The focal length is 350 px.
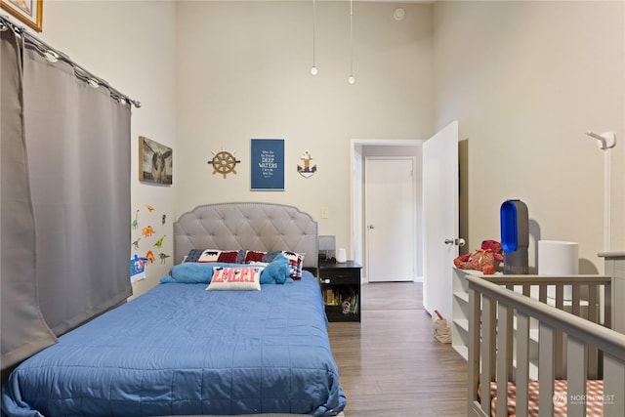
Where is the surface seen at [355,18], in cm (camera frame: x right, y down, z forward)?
(50, -217, 398)

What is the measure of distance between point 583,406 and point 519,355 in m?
0.28

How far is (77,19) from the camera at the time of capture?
217 centimetres

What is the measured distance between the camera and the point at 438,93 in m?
3.90

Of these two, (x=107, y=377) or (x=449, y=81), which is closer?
(x=107, y=377)

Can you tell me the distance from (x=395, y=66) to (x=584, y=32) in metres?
2.28

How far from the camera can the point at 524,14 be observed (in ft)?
7.90

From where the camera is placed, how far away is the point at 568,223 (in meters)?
2.04

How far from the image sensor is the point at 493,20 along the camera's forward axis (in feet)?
9.22

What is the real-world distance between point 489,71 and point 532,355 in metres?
2.17

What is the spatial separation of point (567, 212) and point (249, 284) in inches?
89.9

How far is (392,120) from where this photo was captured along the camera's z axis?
4.05 metres

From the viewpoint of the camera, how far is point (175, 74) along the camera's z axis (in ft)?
12.6

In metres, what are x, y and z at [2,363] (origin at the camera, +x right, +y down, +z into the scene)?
(-1.30, 0.65, 1.46)

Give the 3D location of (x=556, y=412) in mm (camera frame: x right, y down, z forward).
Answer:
(858, 719, 1229)

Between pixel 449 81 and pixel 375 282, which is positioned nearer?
pixel 449 81

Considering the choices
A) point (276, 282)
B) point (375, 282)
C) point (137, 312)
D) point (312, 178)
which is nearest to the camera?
point (137, 312)

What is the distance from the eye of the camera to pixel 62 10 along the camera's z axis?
2.04 m

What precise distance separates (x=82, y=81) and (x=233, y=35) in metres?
2.20

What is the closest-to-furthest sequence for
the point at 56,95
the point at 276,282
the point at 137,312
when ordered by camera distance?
the point at 56,95
the point at 137,312
the point at 276,282

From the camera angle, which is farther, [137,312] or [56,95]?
[137,312]

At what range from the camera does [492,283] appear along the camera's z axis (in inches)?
58.2

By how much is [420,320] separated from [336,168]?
190cm
